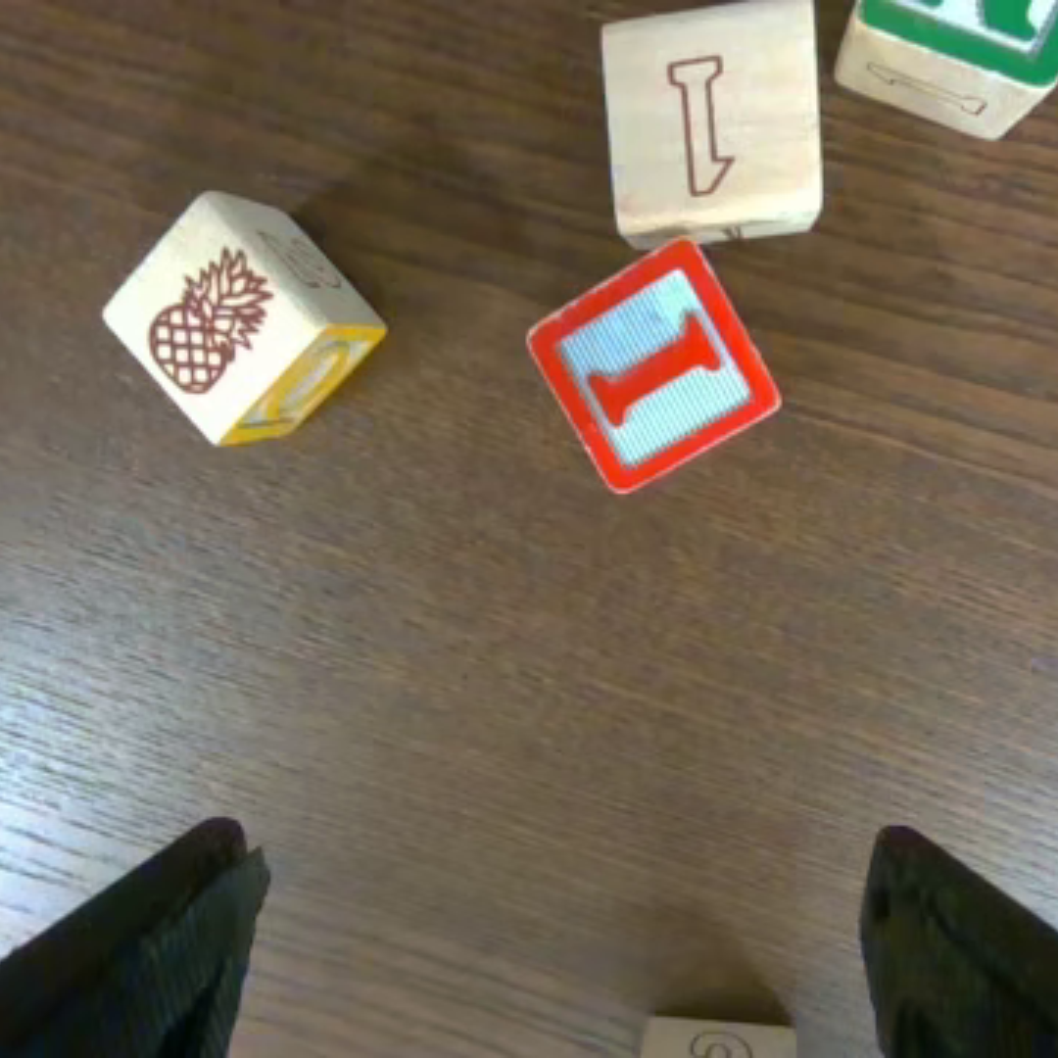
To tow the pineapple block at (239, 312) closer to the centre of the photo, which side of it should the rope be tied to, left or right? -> right
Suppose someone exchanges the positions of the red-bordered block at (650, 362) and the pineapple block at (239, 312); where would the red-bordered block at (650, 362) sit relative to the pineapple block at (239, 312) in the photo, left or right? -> left
